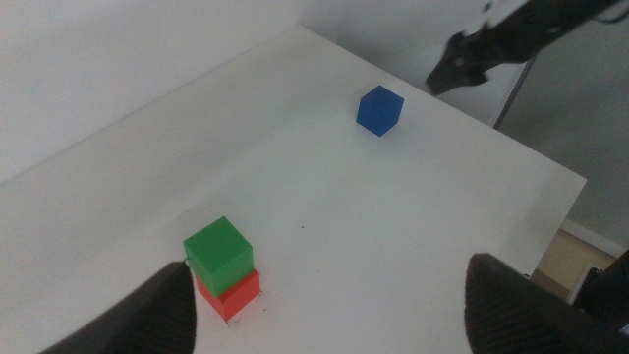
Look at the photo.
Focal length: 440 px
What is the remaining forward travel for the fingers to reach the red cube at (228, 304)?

0.293 metres

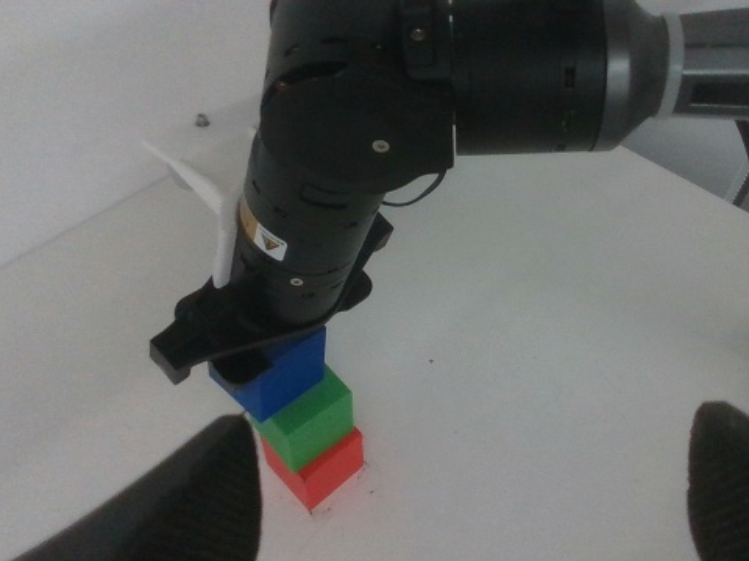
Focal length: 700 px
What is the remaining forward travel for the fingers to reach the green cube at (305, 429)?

0.271 metres

